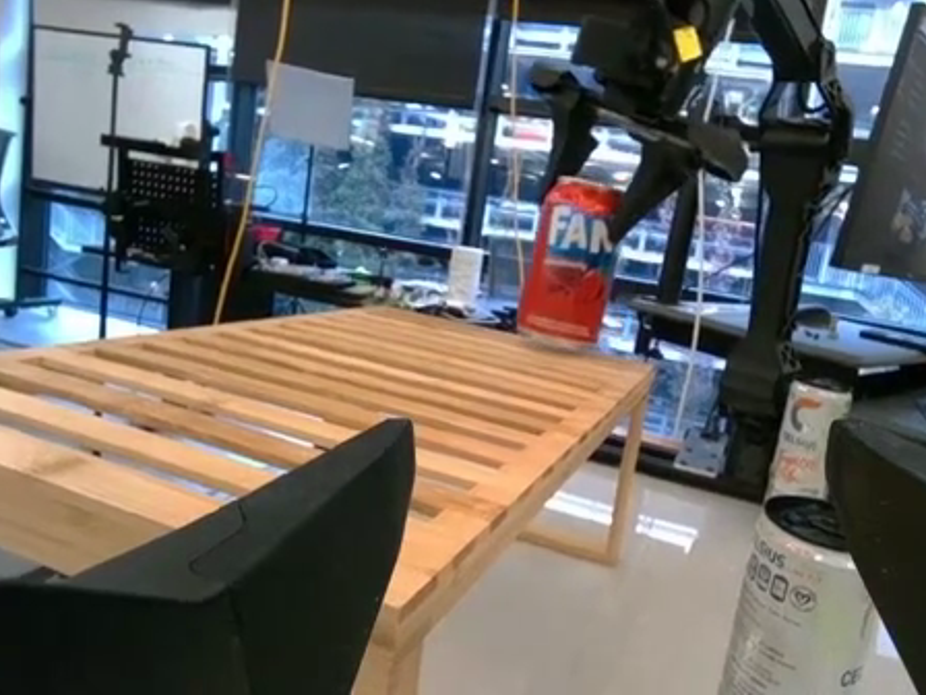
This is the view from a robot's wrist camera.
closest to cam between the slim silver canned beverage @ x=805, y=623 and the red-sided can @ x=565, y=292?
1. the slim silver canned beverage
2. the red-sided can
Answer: 1
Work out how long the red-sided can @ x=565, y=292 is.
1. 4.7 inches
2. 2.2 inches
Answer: 1
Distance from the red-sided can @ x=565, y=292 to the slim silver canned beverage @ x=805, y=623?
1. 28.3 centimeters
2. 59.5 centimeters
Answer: 1
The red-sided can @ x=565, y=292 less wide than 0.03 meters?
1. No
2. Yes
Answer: 1
